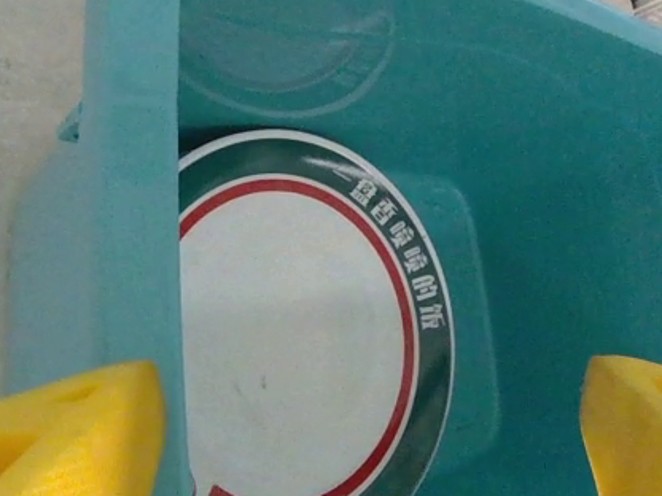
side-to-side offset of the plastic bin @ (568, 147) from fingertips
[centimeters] Roughly 11.7 cm to the right.
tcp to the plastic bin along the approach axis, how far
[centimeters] Estimated 25.8 cm.
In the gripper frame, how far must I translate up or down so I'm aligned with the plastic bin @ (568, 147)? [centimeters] It's 8.1 cm down in the gripper's frame.
